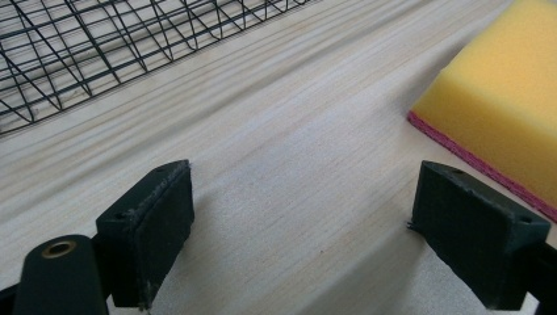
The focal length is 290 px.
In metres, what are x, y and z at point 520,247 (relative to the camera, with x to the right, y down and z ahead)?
(0.051, 0.019, 0.060)

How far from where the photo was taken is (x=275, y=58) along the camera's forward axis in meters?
0.144

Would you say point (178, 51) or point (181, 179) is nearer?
point (181, 179)

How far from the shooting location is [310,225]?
0.105 m

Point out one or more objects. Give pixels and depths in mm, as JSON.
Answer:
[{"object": "table", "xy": [283, 138], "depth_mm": 122}, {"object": "sponge", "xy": [503, 99], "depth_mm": 95}]

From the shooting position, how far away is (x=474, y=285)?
0.069 metres

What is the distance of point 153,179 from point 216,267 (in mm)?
40

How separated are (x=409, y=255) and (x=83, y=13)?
203 mm

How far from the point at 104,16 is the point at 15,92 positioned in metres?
0.061

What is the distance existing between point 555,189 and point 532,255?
0.056 m

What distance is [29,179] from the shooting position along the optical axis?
4.44 inches

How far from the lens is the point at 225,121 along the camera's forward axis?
4.96 inches

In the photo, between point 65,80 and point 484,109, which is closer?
point 484,109

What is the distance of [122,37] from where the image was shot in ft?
0.487

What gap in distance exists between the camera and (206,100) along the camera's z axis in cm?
13.1

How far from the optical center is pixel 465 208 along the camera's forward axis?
0.233 feet

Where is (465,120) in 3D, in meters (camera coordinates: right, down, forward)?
(0.069, -0.014, 0.105)

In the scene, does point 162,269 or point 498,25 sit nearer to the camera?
point 162,269
